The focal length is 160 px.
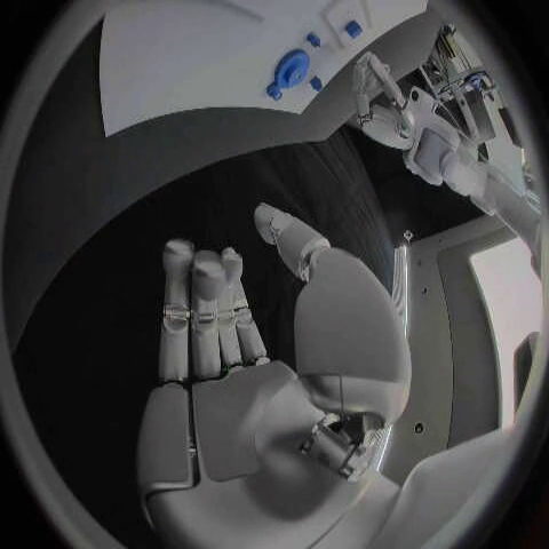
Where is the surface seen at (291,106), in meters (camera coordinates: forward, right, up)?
(0.264, 0.046, 0.296)

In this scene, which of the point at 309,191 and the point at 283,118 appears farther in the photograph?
the point at 309,191

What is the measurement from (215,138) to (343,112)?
1.814 ft

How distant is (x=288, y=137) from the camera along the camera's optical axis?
42.5 cm

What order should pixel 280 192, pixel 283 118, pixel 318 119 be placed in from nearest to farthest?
pixel 283 118, pixel 318 119, pixel 280 192

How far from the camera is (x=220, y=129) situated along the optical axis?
8.43 inches

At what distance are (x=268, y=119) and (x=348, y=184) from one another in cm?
168.2

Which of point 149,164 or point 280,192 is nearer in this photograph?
point 149,164

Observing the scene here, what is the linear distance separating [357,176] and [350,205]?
684 millimetres

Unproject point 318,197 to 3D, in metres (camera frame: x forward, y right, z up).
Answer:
(1.125, 0.380, 0.484)

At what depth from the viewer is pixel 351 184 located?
163.0 cm

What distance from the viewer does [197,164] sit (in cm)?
25.5

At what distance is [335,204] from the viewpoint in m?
1.287

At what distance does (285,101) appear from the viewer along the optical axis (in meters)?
0.236

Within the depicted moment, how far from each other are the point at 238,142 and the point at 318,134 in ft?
1.524

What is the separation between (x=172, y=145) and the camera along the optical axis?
0.169 m

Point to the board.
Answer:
[183,58]

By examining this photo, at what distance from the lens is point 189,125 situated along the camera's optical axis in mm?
160
